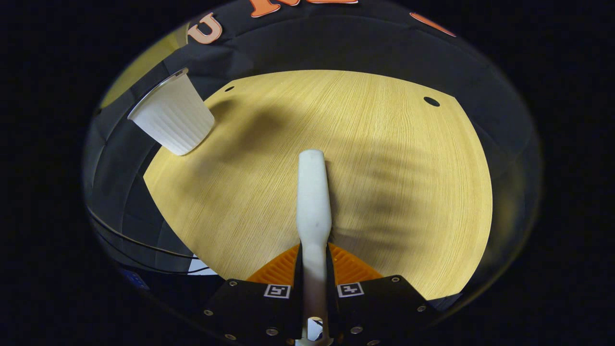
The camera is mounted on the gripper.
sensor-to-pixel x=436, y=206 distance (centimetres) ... 13.5
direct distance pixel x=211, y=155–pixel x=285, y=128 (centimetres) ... 15.1
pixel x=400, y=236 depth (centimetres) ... 13.2
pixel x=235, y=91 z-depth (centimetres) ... 38.5
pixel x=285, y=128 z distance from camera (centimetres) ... 23.7
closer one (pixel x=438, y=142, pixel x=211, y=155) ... pixel x=438, y=142
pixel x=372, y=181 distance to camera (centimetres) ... 16.8
